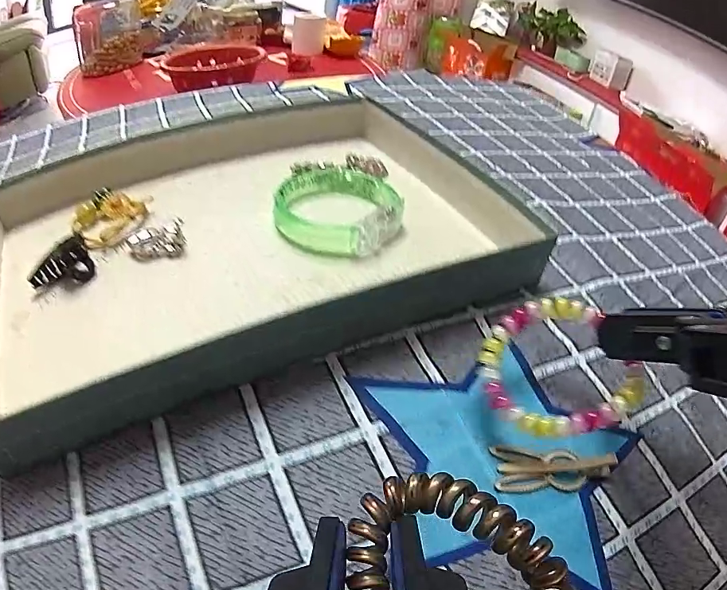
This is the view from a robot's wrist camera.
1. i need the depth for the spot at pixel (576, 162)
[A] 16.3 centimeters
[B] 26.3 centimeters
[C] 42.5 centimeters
[C] 42.5 centimeters
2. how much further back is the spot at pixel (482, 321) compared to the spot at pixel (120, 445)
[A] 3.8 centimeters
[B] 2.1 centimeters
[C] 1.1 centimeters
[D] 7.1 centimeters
[D] 7.1 centimeters
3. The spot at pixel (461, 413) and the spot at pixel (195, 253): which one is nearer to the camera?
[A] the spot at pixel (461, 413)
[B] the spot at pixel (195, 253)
[A] the spot at pixel (461, 413)
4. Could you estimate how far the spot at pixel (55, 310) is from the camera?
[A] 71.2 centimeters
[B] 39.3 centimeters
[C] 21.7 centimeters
[C] 21.7 centimeters
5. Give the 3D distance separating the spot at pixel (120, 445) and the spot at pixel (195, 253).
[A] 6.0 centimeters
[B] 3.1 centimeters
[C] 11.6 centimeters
[C] 11.6 centimeters
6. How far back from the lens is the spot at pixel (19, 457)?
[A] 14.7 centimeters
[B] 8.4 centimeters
[A] 14.7 centimeters
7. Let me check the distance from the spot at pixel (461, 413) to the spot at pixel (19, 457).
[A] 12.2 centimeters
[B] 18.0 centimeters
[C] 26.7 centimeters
[B] 18.0 centimeters
